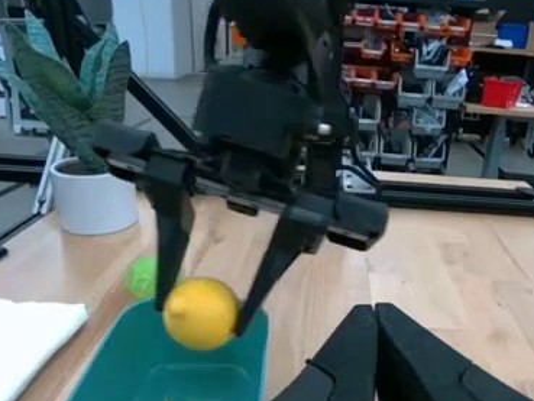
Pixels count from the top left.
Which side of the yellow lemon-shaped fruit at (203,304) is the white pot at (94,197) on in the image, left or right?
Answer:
left
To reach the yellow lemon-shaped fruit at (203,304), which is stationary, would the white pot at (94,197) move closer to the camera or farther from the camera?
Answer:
closer
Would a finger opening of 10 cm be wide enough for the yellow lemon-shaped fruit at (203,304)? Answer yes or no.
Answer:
yes
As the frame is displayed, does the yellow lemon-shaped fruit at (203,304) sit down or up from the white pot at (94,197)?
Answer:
down
